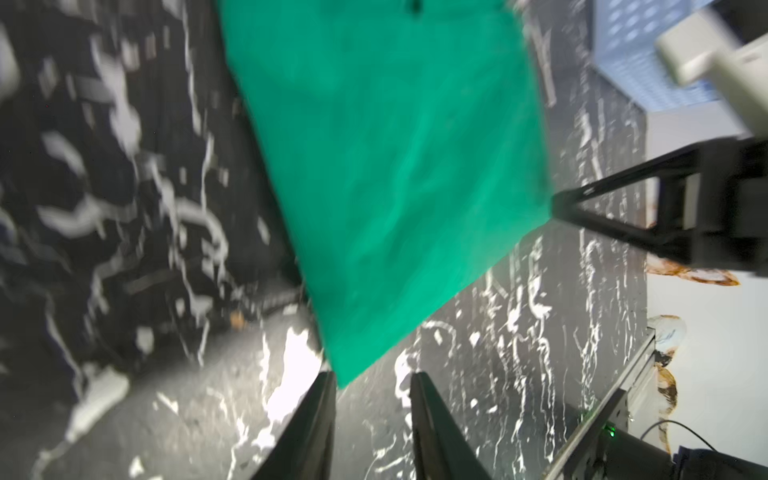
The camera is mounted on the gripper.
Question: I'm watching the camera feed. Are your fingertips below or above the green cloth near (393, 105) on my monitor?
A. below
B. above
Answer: A

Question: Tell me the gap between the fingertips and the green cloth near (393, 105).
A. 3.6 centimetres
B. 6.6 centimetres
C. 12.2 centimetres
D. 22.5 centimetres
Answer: C

